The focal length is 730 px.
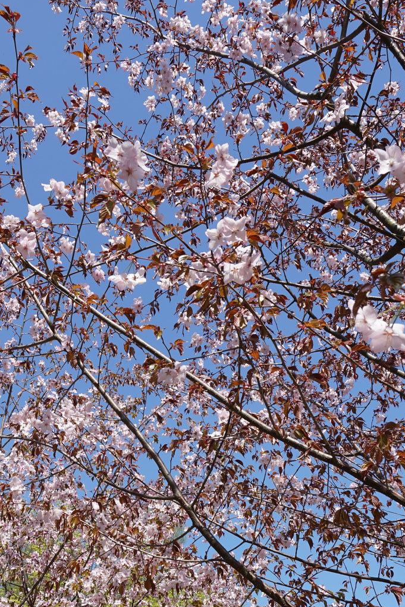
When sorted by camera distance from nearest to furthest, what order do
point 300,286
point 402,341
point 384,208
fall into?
point 402,341, point 300,286, point 384,208

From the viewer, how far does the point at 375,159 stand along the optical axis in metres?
3.45

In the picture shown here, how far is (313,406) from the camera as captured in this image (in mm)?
4351

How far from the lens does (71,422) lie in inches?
225

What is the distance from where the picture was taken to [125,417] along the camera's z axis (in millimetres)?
3086

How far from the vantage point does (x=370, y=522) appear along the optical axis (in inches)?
139

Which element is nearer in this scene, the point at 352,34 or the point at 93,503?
the point at 352,34

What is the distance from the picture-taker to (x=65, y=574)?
5.90m

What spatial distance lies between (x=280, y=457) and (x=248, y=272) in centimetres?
204

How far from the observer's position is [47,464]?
6267 mm

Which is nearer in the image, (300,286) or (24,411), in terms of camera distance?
(300,286)

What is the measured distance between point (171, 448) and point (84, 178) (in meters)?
1.67

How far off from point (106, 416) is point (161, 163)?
2.28 m

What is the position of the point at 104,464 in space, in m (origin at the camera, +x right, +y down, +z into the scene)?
(-0.70, 1.15, 5.10)

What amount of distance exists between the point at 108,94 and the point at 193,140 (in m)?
0.74

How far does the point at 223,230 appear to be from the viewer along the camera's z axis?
131 inches

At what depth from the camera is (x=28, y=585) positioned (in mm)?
6221

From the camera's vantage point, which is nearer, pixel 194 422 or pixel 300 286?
pixel 300 286

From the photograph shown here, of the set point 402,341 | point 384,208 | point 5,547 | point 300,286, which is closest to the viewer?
point 402,341

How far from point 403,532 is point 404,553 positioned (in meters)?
0.13

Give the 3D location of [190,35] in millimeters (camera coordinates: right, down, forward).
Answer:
(-128, -1996, 6157)

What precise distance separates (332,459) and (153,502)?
397cm

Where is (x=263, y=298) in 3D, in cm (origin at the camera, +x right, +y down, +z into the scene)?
(26, 0, 339)
